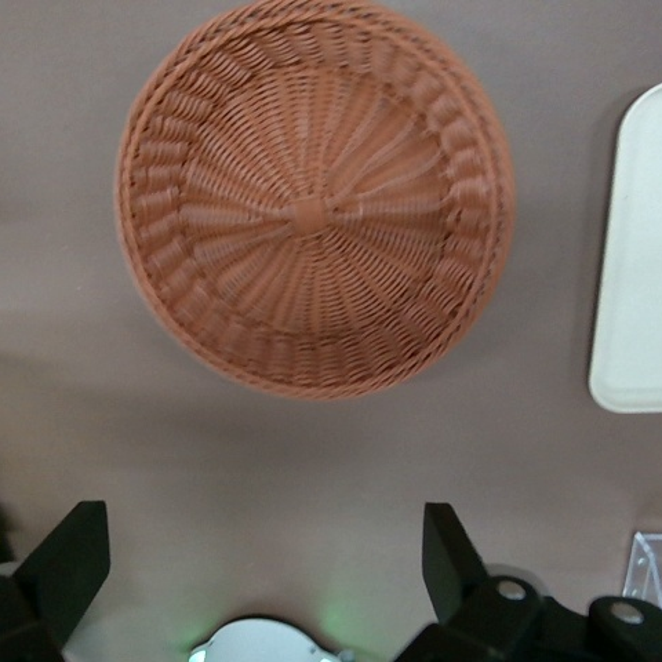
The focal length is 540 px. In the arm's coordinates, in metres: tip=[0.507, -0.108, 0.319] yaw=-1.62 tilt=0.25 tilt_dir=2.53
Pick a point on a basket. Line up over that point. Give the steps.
Basket: pixel (316, 182)
Where the gripper would land: (340, 268)
Offset right in the image ≈ -0.019 m
Offset up in the image ≈ 0.069 m
Image right, in the arm's axes = (cos(yaw), sin(yaw)) = (cos(-1.62), sin(-1.62)) = (-0.049, -0.999)
Image up, in the arm's axes = (-sin(yaw), cos(yaw)) = (0.999, -0.049)
Move = offset right * image right + offset up * image up = -0.019 * (-0.049, -0.999) + 0.069 * (0.999, -0.049) = (0.070, 0.016) m
New position = tip + move = (0.507, -0.108) + (0.070, 0.016) = (0.577, -0.092) m
Length of the move = sqrt(0.070^2 + 0.016^2) = 0.072 m
Already lined up (within 0.02 m)? 0.072 >= 0.02, so no
